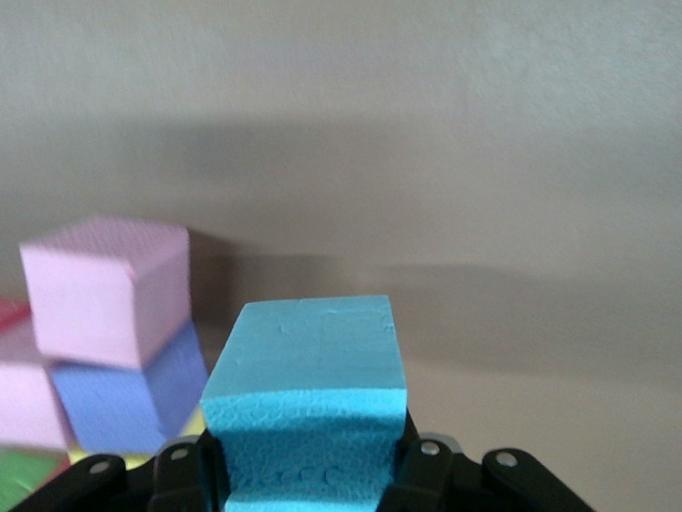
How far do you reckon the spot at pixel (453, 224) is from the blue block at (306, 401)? roughly 15.2 centimeters
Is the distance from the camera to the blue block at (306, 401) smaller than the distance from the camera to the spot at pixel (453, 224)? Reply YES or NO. YES
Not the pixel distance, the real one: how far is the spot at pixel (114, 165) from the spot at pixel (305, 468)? roughly 21.1 centimeters
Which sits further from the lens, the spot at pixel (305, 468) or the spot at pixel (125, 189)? the spot at pixel (125, 189)
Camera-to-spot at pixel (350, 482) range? roughly 11.9 centimeters
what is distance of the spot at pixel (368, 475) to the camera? roughly 11.8 centimeters
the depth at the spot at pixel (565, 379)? roughly 25.6 centimeters
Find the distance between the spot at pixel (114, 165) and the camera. roughly 24.3 centimeters
